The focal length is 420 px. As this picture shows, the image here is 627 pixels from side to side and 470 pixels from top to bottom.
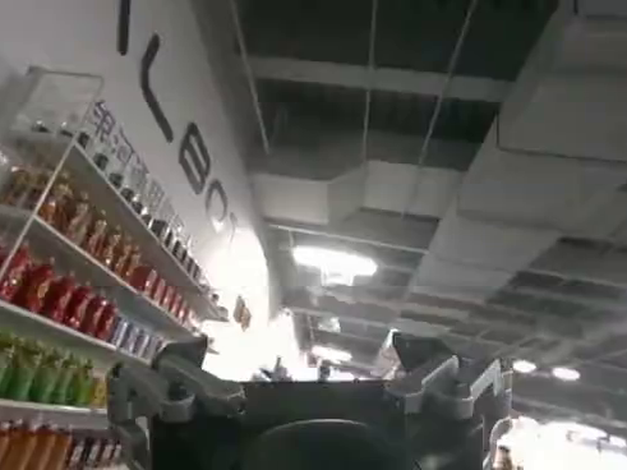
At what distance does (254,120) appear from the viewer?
4.979 metres

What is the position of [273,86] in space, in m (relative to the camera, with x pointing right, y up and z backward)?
(-0.449, 1.650, -4.709)

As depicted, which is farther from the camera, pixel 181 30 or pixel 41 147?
pixel 181 30

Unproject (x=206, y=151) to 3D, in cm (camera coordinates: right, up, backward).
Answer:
(-97.8, 75.7, -379.3)

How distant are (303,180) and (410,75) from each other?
186.1 cm

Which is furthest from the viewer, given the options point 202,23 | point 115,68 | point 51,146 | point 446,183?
point 446,183

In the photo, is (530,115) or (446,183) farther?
(446,183)

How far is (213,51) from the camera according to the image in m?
3.552

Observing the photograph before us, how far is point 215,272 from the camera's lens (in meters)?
4.631

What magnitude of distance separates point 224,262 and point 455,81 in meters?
3.040

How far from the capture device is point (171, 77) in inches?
115.60

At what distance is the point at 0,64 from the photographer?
158.9 centimetres

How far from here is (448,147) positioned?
181.00 inches

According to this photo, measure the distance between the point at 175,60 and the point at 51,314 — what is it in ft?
6.612

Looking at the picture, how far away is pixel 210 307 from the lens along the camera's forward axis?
12.297ft

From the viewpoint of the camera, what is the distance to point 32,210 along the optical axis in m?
1.424

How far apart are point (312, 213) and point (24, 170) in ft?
13.362

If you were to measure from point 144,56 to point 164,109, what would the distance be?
1.345 feet

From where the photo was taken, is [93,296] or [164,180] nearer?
[93,296]

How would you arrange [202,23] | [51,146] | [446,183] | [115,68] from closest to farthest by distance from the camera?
[51,146], [115,68], [202,23], [446,183]

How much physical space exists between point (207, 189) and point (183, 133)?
2.657ft

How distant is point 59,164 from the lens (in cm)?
148.7

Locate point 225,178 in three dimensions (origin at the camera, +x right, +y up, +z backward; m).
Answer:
(-0.934, 0.596, -4.414)
